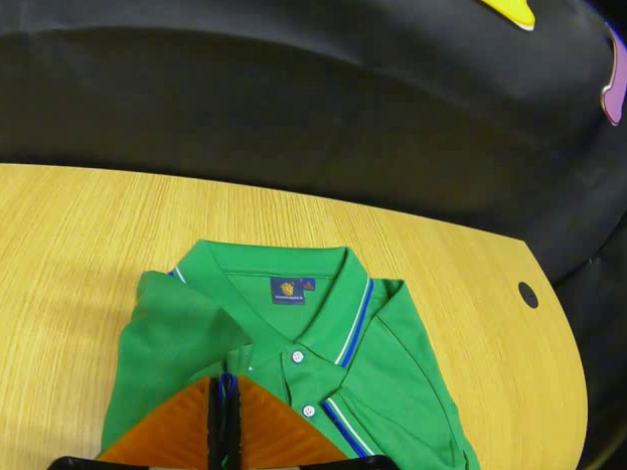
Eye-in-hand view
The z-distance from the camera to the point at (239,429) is 0.089 m.
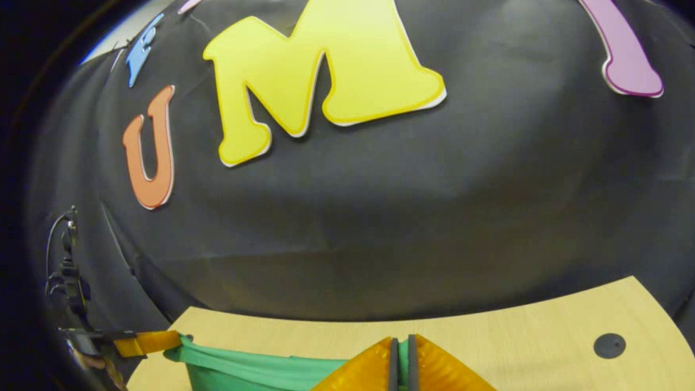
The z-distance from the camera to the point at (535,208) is 0.249 m.
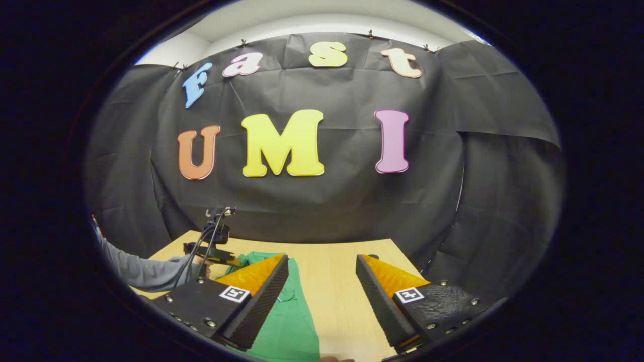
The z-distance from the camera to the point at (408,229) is 0.686 m.
